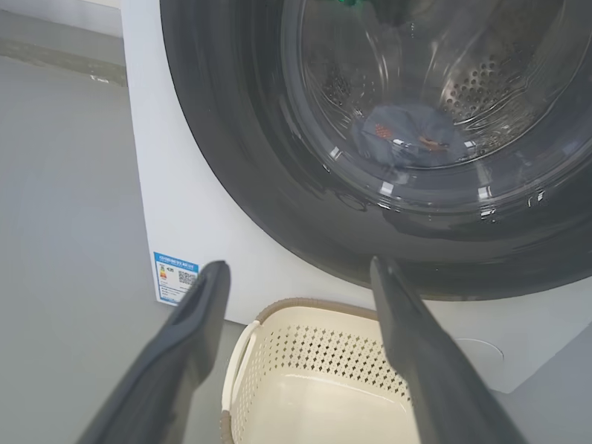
### Which is more close to camera, point column 355, row 365 or point column 209, row 157? Reply in plain English.
Point column 209, row 157 is nearer the lens.

### Check the photo: how much farther is point column 346, row 341 than point column 304, row 179? Roughly is fine. Reply in plain English.
About 12 centimeters further away.

### Please tell me whether point column 410, row 143 or point column 538, row 358 is farther from the camera. Reply in plain English.
The farther one is point column 538, row 358.

### At what distance from the camera does the clothes at column 404, row 139 appear? Roughly is fine. Reply in plain English.
It's roughly 40 centimeters from the lens.

### Distance of point column 367, row 376 from the lens? Roughly is fine. Reply in plain English.
Estimated at 54 centimeters.

